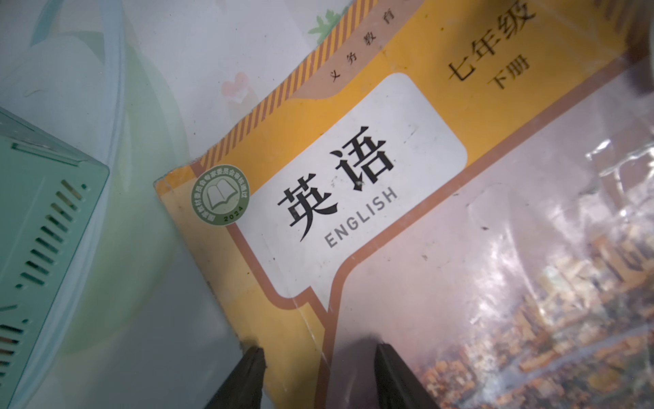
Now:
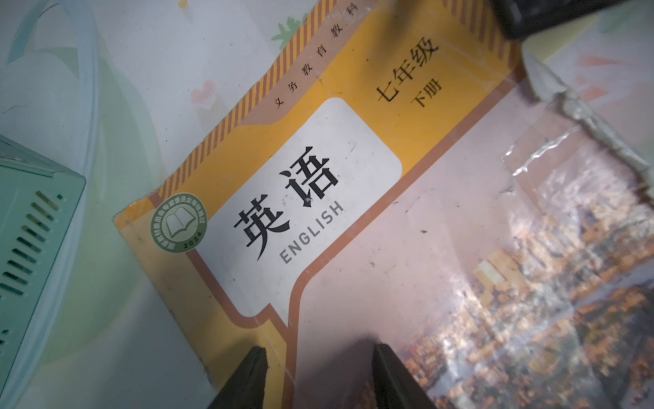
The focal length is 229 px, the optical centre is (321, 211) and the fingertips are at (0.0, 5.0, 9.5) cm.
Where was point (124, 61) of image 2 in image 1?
[152, 49]
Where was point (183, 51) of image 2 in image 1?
[215, 42]
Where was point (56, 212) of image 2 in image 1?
[79, 202]
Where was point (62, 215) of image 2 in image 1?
[85, 205]
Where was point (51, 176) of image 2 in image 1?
[76, 165]
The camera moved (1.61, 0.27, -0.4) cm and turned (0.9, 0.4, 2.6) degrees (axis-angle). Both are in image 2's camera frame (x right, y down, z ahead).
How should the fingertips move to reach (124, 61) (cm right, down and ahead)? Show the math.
Same point in image 1: (152, 49)
Lens distortion: small
Corrected for the turn = (152, 49) rotated by (-0.9, -0.4, -2.6) degrees = (144, 61)
Disparity in x = 144 − 124 = 20 px
Pixels from centre = 144 − 321 = -177 px
Depth = (focal length × move right − pixels from centre × move ahead) / disparity = (229 × 1.61 − (-177) × (-0.4)) / 20 = (368.69 − 70.8) / 20 = 297.89 / 20 = 14.9 cm
Right of the camera ≈ -12.8 cm
Down from the camera ≈ -9.2 cm
From the fingertips = (right, down, depth) − fingertips = (-12.8, -9.2, 14.9) − (0.0, 5.0, 9.5) = (-12.8, -14.2, 5.4) cm
Between the fingers? no
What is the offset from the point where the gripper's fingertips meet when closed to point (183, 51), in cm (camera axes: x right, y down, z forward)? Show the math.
Same point in image 1: (215, 42)
Lens distortion: small
Corrected for the turn = (215, 42) rotated by (-0.9, -0.4, -2.6) degrees = (207, 52)
Disparity in x = 207 − 183 = 24 px
Pixels from centre = 207 − 321 = -114 px
Depth = (focal length × move right − pixels from centre × move ahead) / disparity = (229 × 1.61 − (-114) × (-0.4)) / 24 = (368.69 − 45.6) / 24 = 323.09 / 24 = 13.5 cm
Right of the camera ≈ -8.2 cm
Down from the camera ≈ -8.9 cm
From the fingertips = (right, down, depth) − fingertips = (-8.2, -8.9, 13.5) − (0.0, 5.0, 9.5) = (-8.2, -13.9, 4.0) cm
Between the fingers? no
